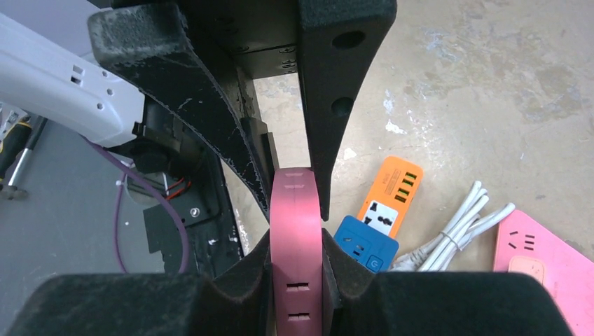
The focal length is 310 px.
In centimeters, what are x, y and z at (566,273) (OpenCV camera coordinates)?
(25.5, 9.8, 29.1)

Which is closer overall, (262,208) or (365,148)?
(262,208)

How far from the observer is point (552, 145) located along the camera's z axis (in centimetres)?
37.3

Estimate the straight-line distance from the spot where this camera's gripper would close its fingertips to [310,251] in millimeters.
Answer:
51

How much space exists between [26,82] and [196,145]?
212mm

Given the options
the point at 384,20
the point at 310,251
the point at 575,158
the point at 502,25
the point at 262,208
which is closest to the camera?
the point at 384,20

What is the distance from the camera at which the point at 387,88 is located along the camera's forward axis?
43.7 cm

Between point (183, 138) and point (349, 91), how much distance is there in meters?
0.355

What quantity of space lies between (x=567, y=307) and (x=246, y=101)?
1.150 ft

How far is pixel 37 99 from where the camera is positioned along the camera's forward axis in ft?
0.806

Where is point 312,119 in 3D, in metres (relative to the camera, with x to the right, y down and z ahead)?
(0.003, -0.018, 0.105)

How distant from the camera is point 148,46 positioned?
65 millimetres

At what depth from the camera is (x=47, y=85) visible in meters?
0.242

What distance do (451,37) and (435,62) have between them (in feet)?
0.159

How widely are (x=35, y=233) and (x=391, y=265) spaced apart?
1.773 ft

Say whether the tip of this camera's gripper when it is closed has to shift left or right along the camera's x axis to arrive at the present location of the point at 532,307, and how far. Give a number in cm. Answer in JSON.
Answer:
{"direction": "right", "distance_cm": 2.6}

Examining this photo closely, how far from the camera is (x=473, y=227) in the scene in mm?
338

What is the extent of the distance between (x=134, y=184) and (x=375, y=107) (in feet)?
1.236

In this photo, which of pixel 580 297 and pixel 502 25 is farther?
pixel 502 25

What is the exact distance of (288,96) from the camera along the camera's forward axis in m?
0.464

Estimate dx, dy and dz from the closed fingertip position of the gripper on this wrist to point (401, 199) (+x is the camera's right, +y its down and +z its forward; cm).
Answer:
(11.9, 0.6, 21.2)

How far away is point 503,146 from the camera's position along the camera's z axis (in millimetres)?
383

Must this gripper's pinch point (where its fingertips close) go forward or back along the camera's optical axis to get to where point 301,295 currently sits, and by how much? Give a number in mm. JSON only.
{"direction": "back", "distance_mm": 48}

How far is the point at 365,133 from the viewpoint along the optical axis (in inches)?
16.68

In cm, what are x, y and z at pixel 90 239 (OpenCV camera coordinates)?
(-31.9, 10.2, 45.2)

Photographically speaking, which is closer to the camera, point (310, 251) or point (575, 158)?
point (310, 251)

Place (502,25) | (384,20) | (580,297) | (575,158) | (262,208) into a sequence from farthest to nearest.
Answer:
(502,25) > (575,158) > (580,297) > (262,208) > (384,20)
